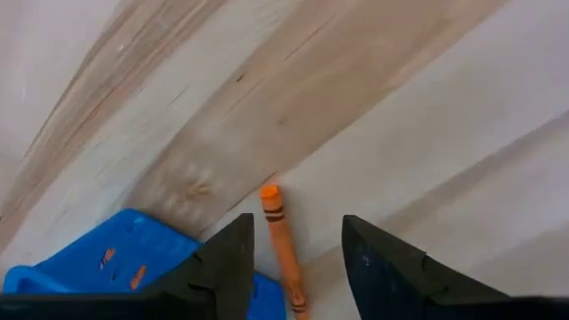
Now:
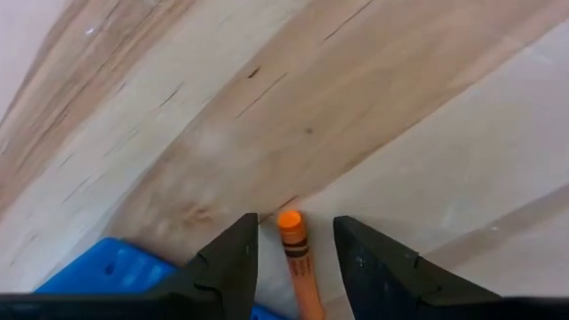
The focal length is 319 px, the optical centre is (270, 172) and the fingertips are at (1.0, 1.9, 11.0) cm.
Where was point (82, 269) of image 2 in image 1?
[105, 234]
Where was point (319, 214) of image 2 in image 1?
[292, 186]
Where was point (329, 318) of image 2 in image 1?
[306, 279]
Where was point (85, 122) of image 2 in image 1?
[113, 115]
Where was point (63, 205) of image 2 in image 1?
[93, 181]
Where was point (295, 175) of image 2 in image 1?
[273, 156]
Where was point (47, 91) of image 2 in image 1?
[85, 93]
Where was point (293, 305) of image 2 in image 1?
[276, 267]
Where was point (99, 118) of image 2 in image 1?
[124, 112]
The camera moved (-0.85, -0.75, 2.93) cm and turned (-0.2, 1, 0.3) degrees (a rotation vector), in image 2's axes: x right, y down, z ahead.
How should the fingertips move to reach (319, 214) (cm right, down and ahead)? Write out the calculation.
In image 1: (292, 186)
Lens distortion: small
With the camera's turn undone = (292, 186) rotated by (0.2, -1, -0.3) degrees = (286, 185)
Parallax in x = 286 - 319 = -33 px
Pixels from centre = 286 - 270 = 16 px
Depth = (focal length * move right - pixels from centre * move ahead) / parallax = (319 * (-0.85) - 16 * 2.93) / (-33) = (-271.15 - 46.88) / (-33) = -318.03 / (-33) = 9.6 cm
Right of the camera = (x - centre x) * depth / focal length = (319 - 270) * 9.6 / 319 = 1.5 cm
Down from the camera = (y - centre y) * depth / focal length = (214 - 172) * 9.6 / 319 = 1.3 cm
Offset = (right, down, depth) - fingertips = (1.5, 1.3, 9.6) - (1.0, 1.9, 11.0) = (0.5, -0.6, -1.4) cm
Between the fingers? maybe
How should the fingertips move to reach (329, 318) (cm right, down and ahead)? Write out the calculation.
In image 1: (306, 279)
Lens distortion: small
With the camera's turn undone = (306, 279) rotated by (0.2, -1, -0.3) degrees = (301, 277)
Parallax in y = 277 - 318 = -41 px
Pixels from centre = 277 - 172 = 105 px
Depth = (focal length * move down - pixels from centre * move ahead) / parallax = (319 * (-0.75) - 105 * 2.93) / (-41) = (-239.25 - 307.65) / (-41) = -546.9 / (-41) = 13.3 cm
Right of the camera = (x - centre x) * depth / focal length = (329 - 270) * 13.3 / 319 = 2.5 cm
Down from the camera = (y - centre y) * depth / focal length = (318 - 172) * 13.3 / 319 = 6.1 cm
Offset = (right, down, depth) - fingertips = (2.5, 6.1, 13.3) - (1.0, 1.9, 11.0) = (1.5, 4.2, 2.3) cm
Between the fingers? no
